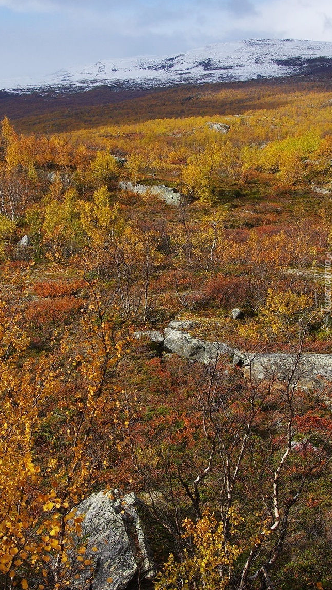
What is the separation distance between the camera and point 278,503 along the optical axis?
16.9 feet

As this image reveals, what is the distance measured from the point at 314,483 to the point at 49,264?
27.7 meters

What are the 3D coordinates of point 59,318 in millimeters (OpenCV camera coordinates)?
(-6430, 1397, 19494)

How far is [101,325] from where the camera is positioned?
524cm

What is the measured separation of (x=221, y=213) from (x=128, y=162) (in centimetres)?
2908

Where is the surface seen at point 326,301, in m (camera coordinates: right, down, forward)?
(9.55, 0.36, 19.21)

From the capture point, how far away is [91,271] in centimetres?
2648

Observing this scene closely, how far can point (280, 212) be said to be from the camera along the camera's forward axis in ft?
142

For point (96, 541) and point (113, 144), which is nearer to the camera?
point (96, 541)

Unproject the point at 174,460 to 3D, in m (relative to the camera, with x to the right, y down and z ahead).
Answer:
(0.27, 5.06, 9.89)

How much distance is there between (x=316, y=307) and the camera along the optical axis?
1835 centimetres

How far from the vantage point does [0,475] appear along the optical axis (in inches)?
148

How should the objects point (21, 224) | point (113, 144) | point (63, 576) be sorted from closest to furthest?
point (63, 576) → point (21, 224) → point (113, 144)

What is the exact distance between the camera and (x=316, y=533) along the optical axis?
7.37 metres

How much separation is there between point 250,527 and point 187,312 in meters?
12.5

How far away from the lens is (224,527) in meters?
5.07

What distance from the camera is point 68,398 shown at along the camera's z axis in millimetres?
12421

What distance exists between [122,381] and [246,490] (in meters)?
7.19

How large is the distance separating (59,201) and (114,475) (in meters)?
36.8

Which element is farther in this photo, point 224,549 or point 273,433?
point 273,433

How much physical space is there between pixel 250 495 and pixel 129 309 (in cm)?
1276

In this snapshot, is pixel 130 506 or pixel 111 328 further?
pixel 130 506

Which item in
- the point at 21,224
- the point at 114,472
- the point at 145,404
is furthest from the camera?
the point at 21,224
